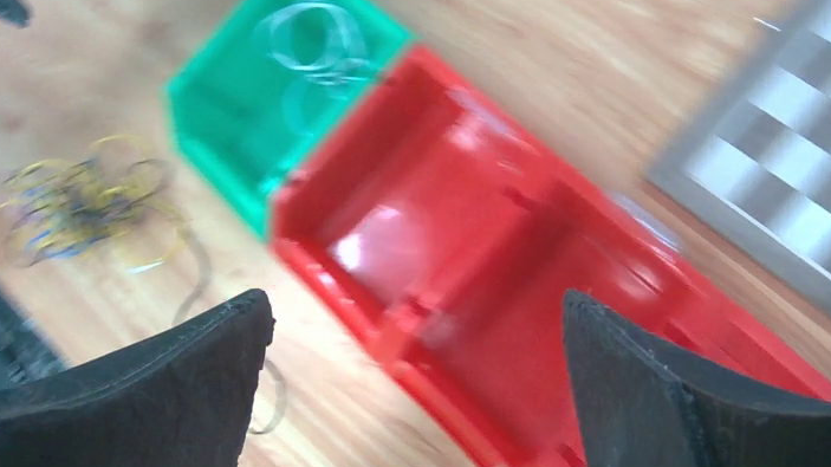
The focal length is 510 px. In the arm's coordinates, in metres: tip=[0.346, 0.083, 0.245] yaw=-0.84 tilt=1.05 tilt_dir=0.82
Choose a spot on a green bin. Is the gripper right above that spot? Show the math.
Green bin: at (257, 111)
Where the gripper would land: (472, 319)
Gap right in the picture: about -0.178 m
Gap up in the picture: about 0.173 m
Picture right, in the arm's axes = (cos(yaw), sin(yaw)) = (cos(-0.84), sin(-0.84)) = (0.667, -0.745)
Picture up, in the arm's axes = (-sin(yaw), cos(yaw)) = (0.745, 0.667)
Move = gap right * picture right + gap up * picture up = -0.178 * (0.667, -0.745) + 0.173 * (0.745, 0.667) = (0.010, 0.248) m
Target = tip + move = (0.346, 0.083) + (0.010, 0.248) = (0.356, 0.331) m
Distance to move = sqrt(0.010^2 + 0.248^2) = 0.248 m
Lined up (within 0.02 m)? 0.248 >= 0.02, so no
